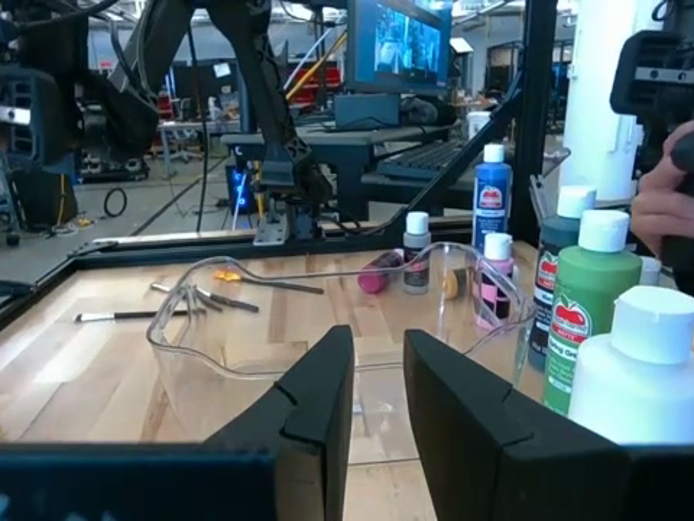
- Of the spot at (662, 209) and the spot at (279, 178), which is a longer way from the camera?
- The spot at (279, 178).
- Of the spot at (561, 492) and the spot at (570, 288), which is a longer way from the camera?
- The spot at (570, 288).
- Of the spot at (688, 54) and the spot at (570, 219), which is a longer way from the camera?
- The spot at (570, 219).
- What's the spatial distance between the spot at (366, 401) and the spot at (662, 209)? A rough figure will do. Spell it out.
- Twenty-three centimetres.
